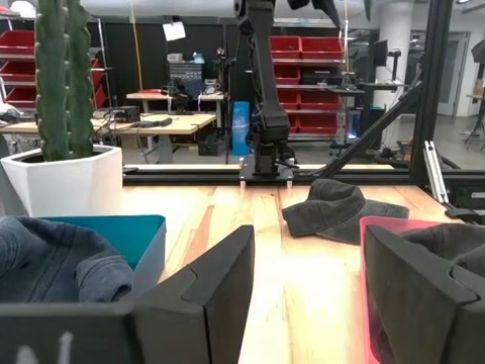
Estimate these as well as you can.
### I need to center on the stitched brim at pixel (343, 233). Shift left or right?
Pretty sure it's right.

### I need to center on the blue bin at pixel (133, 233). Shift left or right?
Pretty sure it's left.

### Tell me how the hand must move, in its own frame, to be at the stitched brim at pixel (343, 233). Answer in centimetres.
Shift 9 cm right, 20 cm down and 38 cm forward.

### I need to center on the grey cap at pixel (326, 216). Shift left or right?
Pretty sure it's right.

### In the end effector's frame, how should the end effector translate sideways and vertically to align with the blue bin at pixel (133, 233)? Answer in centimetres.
The in-plane displacement from the gripper axis to the blue bin at pixel (133, 233) amounts to 21 cm left and 16 cm down.

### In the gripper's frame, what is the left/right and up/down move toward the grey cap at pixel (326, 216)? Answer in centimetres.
To line the gripper up with the grey cap at pixel (326, 216) in its own frame, it should move 6 cm right and 18 cm down.

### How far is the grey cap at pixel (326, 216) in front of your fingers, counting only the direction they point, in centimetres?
That'd be 40 cm.

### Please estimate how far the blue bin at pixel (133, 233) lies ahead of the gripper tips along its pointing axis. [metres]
0.30 m from the fingertips.

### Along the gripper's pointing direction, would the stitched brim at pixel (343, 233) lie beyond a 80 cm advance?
no

